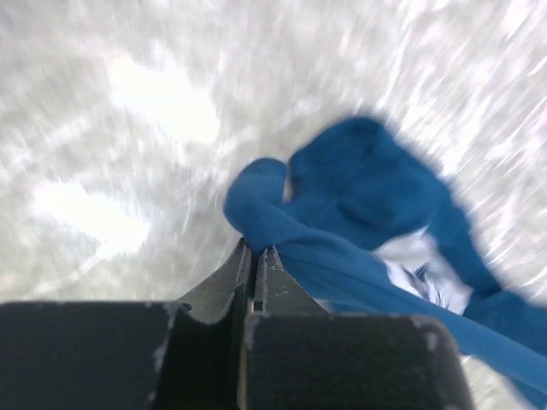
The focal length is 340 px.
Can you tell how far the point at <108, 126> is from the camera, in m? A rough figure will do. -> about 0.30 metres
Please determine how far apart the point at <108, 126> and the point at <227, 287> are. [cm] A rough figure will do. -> about 27 centimetres
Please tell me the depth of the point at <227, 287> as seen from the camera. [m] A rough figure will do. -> about 0.09 metres
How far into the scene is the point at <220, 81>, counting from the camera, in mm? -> about 320 millimetres
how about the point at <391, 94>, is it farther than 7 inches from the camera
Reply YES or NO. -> YES
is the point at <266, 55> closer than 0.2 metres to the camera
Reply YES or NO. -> NO
